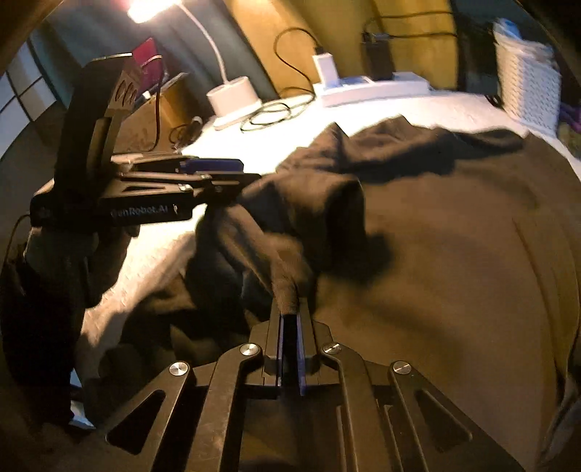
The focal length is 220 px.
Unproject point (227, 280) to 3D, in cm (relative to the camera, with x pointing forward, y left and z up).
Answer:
(13.7, 3.8, -2.1)

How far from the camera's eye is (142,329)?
141 millimetres

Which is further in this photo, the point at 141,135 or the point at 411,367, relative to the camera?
the point at 141,135

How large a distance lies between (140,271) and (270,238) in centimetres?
18.3

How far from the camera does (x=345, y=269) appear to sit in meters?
0.131

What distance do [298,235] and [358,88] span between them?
280mm

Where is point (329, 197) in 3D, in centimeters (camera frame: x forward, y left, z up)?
(11.7, -2.2, 2.7)

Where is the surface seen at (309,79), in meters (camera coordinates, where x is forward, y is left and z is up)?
(0.333, -0.038, 0.314)

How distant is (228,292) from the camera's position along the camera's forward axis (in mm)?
136

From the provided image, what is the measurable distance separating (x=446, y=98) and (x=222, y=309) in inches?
15.97

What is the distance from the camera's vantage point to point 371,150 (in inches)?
6.73

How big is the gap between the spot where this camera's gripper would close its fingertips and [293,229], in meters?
0.048

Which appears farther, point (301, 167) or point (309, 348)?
point (301, 167)

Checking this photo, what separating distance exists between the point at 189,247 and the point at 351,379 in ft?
0.631

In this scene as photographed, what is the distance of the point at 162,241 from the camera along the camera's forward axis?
0.232 metres

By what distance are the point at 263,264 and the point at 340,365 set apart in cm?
7.2

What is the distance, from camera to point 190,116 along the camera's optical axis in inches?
16.27

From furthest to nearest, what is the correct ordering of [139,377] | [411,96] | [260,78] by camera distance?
[260,78], [411,96], [139,377]

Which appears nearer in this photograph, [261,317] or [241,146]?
[261,317]

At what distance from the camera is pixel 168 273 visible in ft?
0.648

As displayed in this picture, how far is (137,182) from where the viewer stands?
0.357 ft

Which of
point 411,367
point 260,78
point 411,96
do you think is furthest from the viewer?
point 260,78

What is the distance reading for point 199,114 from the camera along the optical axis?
1.430 feet

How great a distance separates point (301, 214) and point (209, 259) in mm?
68

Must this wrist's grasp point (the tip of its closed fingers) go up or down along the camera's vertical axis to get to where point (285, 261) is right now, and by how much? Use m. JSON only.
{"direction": "up", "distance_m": 0.028}

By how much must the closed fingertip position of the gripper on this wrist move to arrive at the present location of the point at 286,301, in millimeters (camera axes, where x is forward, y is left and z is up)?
(-19, 2, 10)

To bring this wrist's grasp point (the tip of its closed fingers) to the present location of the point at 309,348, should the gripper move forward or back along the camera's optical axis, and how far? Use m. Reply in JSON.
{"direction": "back", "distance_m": 0.050}
